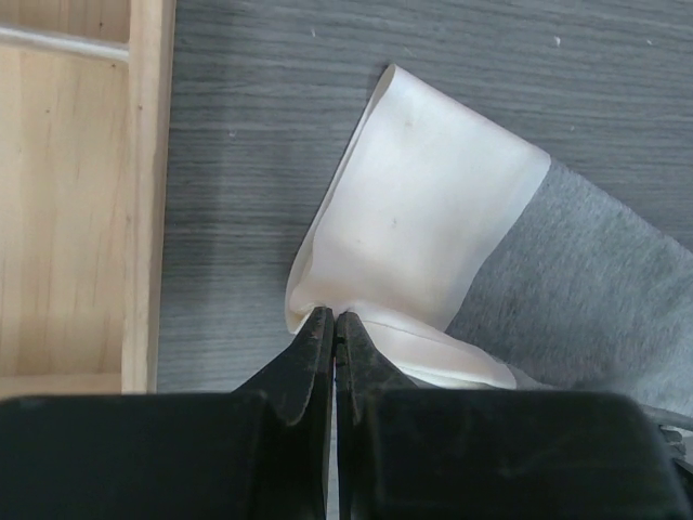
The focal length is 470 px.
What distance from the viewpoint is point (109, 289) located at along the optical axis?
0.16 metres

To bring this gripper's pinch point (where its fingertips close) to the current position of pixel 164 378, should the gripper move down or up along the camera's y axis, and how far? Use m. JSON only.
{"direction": "down", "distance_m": 0.027}

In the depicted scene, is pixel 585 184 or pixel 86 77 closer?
pixel 86 77

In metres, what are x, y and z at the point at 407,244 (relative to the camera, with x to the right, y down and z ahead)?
(0.025, -0.006, 0.189)

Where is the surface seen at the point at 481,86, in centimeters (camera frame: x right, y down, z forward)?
(5.1, -6.6, 17.7)

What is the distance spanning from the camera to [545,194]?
19.8 cm

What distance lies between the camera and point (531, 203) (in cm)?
19.8

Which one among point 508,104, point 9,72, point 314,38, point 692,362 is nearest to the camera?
point 9,72

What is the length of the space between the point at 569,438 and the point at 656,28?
0.723 feet

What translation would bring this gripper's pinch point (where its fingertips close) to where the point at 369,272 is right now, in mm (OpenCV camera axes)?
(14, -14, 36)

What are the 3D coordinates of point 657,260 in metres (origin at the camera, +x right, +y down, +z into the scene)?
(0.150, 0.000, 0.225)

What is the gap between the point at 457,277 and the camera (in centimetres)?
20.3

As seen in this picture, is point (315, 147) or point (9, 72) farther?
point (315, 147)

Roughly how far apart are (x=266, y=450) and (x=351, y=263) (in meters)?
0.14

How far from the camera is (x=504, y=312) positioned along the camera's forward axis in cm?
21.5

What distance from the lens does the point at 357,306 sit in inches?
7.05

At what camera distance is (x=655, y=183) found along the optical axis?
21.8 cm

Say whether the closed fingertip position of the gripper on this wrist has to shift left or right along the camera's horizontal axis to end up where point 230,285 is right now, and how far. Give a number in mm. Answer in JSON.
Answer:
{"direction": "left", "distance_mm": 39}

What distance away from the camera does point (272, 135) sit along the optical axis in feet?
0.53

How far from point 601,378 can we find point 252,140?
21.5 centimetres

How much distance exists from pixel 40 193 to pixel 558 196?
0.19 meters

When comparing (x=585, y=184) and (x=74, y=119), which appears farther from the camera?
(x=585, y=184)

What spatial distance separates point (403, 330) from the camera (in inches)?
7.27

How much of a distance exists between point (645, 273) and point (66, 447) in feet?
0.84

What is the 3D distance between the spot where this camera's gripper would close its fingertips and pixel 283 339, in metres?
0.05

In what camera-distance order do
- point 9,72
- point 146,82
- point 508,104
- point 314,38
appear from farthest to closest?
point 508,104
point 314,38
point 9,72
point 146,82

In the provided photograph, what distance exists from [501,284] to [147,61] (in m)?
0.17
